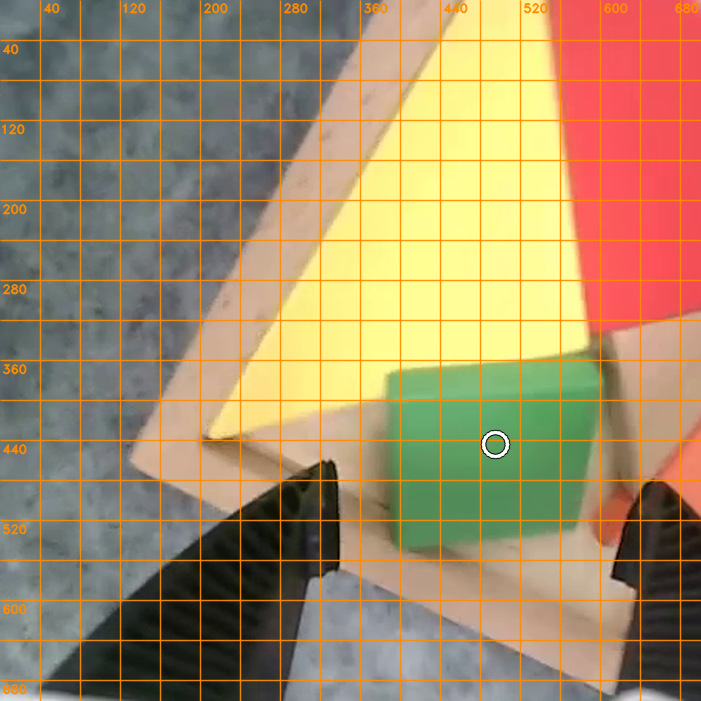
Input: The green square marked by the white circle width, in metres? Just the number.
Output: 0.04
